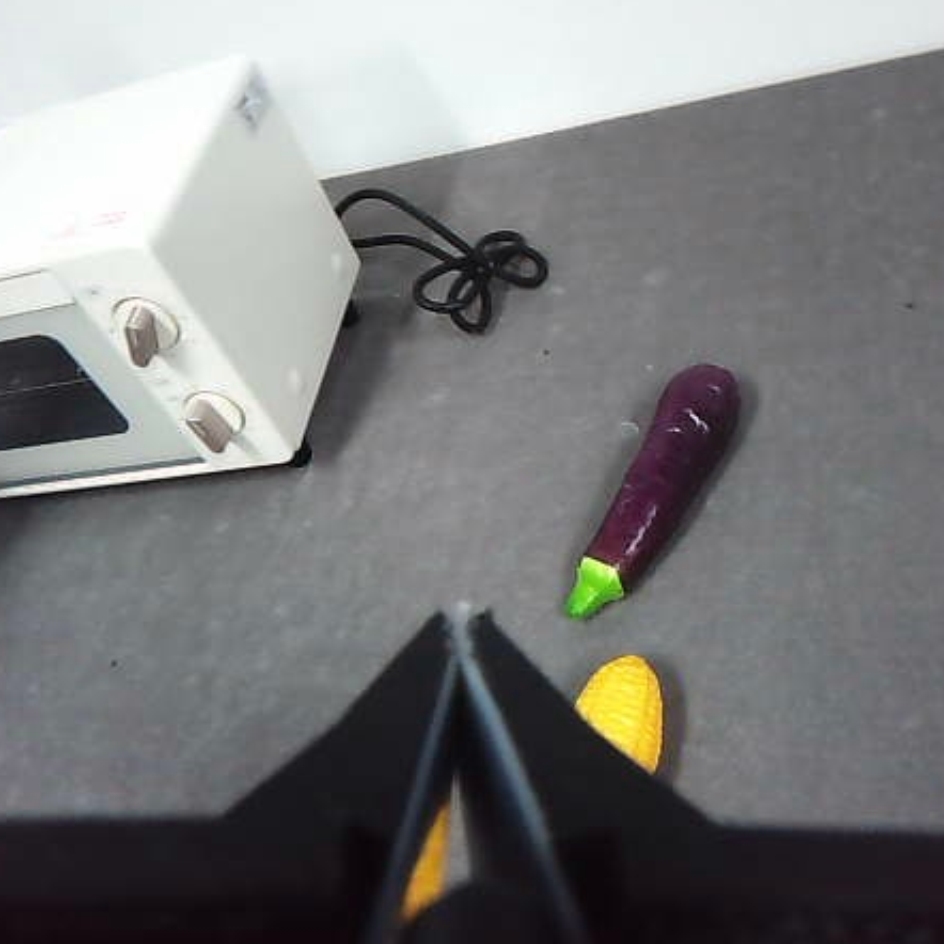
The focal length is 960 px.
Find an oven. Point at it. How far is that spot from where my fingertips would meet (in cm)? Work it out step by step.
Where the fingertips would meet: pixel (467, 634), depth ≈ 13.4 cm
Oven: pixel (69, 291), depth ≈ 52.6 cm
Forward = object depth - fingertip depth = 52.6 - 13.4 = 39.2 cm
Right of the fingertips ≈ -21.7 cm
Down from the fingertips ≈ -11.1 cm
Distance = √(forward² + right² + down²) = √(39.2² + (-21.7)² + (-11.1)²) = 46.2 cm
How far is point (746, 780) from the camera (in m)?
0.420
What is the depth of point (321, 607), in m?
0.563
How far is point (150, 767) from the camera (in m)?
0.527
